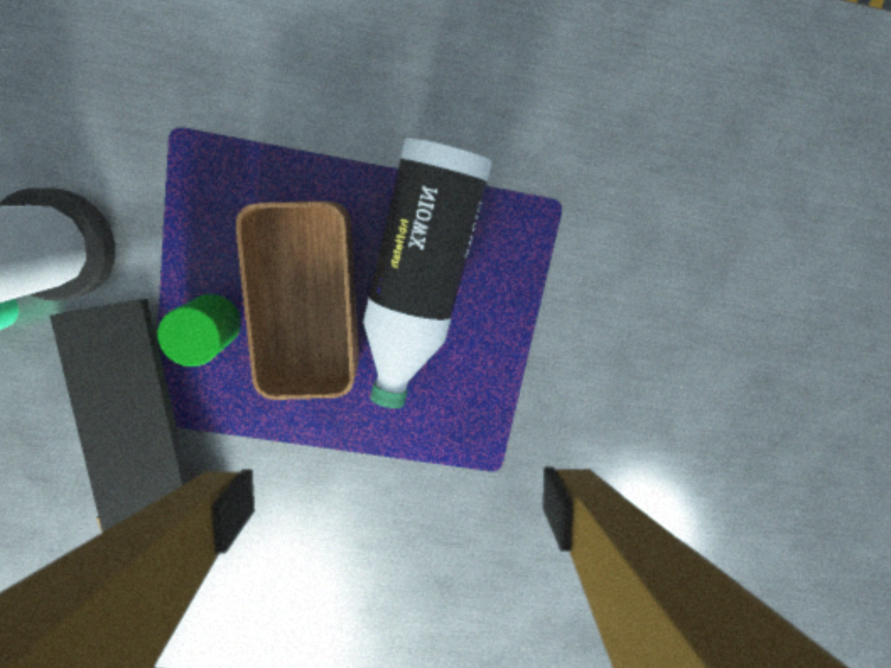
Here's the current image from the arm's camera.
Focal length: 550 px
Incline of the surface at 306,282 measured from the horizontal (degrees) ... 0
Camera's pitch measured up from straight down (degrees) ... 15
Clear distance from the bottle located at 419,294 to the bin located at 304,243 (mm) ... 9
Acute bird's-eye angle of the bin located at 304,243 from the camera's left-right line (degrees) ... 89
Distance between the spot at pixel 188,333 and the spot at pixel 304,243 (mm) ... 118
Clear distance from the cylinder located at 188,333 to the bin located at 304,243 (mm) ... 19
